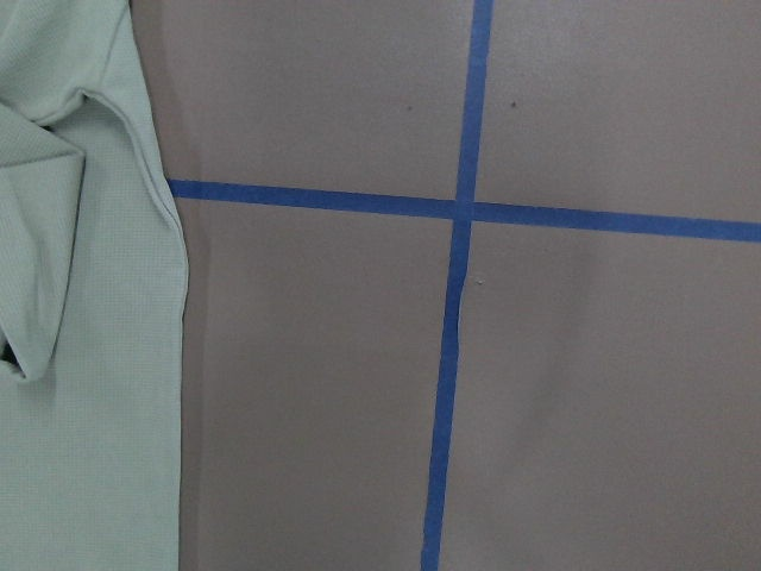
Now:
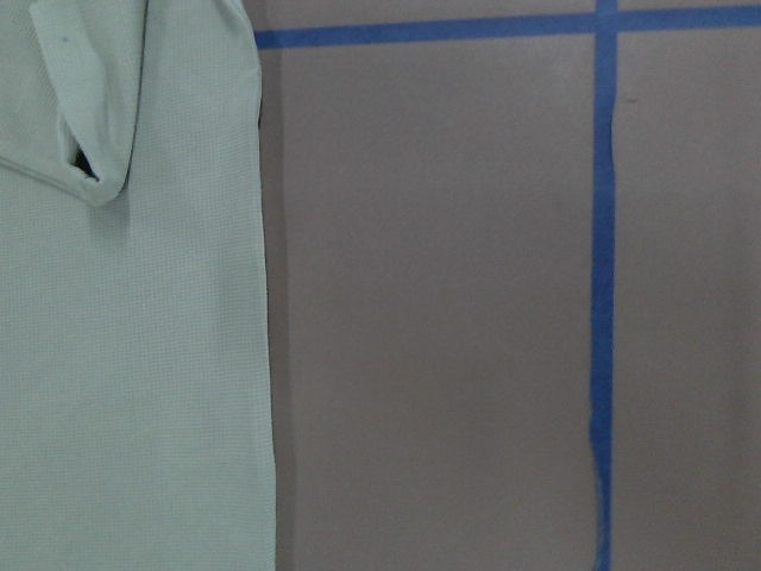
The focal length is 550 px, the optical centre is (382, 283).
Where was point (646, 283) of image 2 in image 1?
[476, 441]
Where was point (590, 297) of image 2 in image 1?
[430, 449]
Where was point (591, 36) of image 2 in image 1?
[450, 221]
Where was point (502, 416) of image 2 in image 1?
[349, 543]
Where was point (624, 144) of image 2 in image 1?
[470, 321]
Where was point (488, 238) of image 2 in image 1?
[349, 390]
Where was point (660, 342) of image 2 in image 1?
[483, 491]
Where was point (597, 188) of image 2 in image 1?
[444, 356]
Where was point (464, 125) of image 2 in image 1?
[336, 288]
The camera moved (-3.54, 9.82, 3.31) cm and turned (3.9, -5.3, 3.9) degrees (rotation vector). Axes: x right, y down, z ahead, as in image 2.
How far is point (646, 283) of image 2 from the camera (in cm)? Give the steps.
Same point in image 1: (476, 441)
Lens distortion: small
Without the rotation = (476, 441) rotated by (-3.9, 5.3, -3.9) degrees = (544, 477)
Disparity in y = 477 - 283 = 194 px
Pixels from centre = 477 - 283 = 194 px
Depth = (focal length * move down - pixels from centre * move ahead) / disparity = (550 * 9.82 - 194 * 3.31) / 194 = (5401 - 642.14) / 194 = 4758.86 / 194 = 24.5 cm
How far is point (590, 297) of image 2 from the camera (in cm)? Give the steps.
Same point in image 1: (430, 449)
Lens distortion: small
Without the rotation = (430, 449) rotated by (-3.9, 5.3, -3.9) degrees = (497, 488)
Disparity in y = 488 - 297 = 191 px
Pixels from centre = 488 - 283 = 205 px
Depth = (focal length * move down - pixels from centre * move ahead) / disparity = (550 * 9.82 - 205 * 3.31) / 191 = (5401 - 678.55) / 191 = 4722.45 / 191 = 24.7 cm
